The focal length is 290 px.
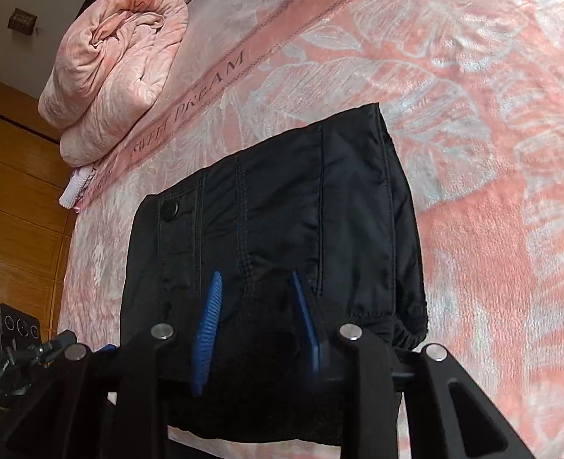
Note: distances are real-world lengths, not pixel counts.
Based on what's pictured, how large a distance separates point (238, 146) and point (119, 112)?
1.877ft

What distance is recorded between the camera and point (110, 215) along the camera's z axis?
619mm

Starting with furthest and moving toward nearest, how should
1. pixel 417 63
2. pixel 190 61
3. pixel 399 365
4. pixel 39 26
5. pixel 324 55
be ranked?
pixel 39 26 → pixel 190 61 → pixel 324 55 → pixel 417 63 → pixel 399 365

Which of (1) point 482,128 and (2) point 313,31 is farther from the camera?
(2) point 313,31

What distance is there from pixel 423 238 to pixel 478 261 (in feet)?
0.13

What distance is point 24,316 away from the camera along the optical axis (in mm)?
245

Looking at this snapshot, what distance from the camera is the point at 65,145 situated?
85.4 centimetres

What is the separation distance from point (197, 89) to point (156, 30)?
53.7cm

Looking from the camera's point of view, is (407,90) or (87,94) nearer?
(407,90)

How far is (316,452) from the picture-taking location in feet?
0.51

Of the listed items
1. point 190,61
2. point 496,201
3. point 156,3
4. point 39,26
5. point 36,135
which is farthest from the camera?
point 36,135

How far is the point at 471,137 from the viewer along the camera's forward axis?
163 mm

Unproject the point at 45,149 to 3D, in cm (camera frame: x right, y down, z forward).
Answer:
(-201.3, -65.4, 178.8)

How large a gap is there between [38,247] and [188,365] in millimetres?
2352

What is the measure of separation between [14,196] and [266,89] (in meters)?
2.33

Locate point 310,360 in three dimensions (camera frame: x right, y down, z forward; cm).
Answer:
(0.8, 3.5, 7.2)

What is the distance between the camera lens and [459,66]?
0.17 m

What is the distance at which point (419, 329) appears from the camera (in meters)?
0.13

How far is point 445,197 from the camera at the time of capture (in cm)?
16.7

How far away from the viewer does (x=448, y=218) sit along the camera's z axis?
164 mm

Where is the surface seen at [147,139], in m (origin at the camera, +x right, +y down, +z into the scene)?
(-0.312, -0.207, 0.600)

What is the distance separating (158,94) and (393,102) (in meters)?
0.69
